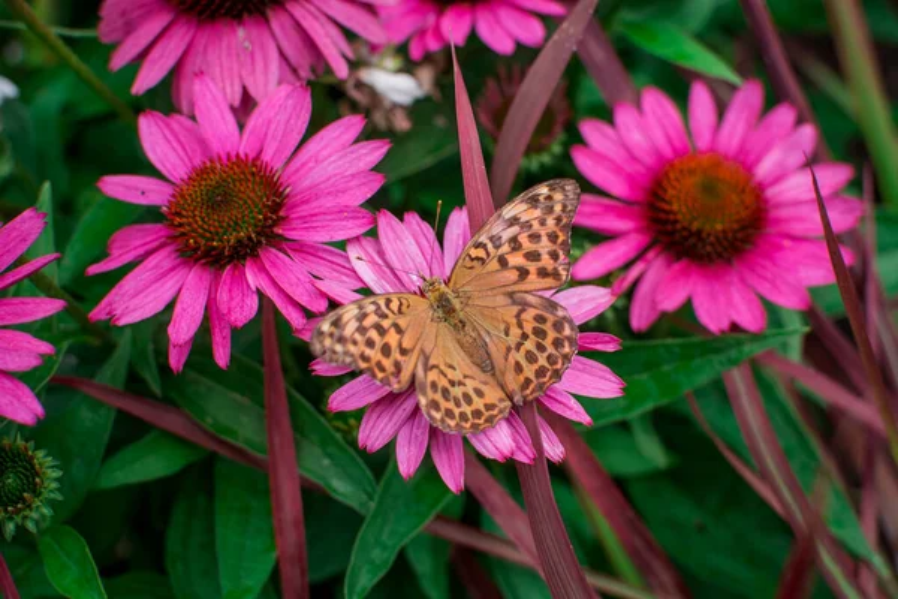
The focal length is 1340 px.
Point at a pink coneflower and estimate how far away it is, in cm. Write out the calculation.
Position in the image: (403, 405)
Edges: (349, 255), (561, 447)
Span in the image = sqrt((561 - 349)^2 + (447 - 255)^2) = 286 px
Physical span ≈ 7.1 cm
Depth = focal length * physical span / span in the image = 1340 * 7.1 / 286 = 33.3 cm
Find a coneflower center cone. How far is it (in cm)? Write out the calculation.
Position in the image: (226, 210)
Edges: (178, 241), (277, 177)
Span in the image = sqrt((277 - 178)^2 + (241 - 177)^2) = 118 px
Physical span ≈ 3.1 cm
Depth = focal length * physical span / span in the image = 1340 * 3.1 / 118 = 35.2 cm
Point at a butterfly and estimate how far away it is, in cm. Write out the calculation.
Position in the image: (473, 321)
Edges: (383, 384), (578, 201)
Span in the image = sqrt((578 - 383)^2 + (384 - 201)^2) = 267 px
Physical span ≈ 6.4 cm
Depth = focal length * physical span / span in the image = 1340 * 6.4 / 267 = 32.1 cm
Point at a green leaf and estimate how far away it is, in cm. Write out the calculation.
Position in the image: (674, 369)
Edges: (584, 402), (802, 330)
Span in the image = sqrt((802 - 584)^2 + (402 - 330)^2) = 230 px
Physical span ≈ 6.5 cm
Depth = focal length * physical span / span in the image = 1340 * 6.5 / 230 = 37.9 cm
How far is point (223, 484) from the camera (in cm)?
38.4
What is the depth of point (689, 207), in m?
0.399
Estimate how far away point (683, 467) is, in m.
0.468
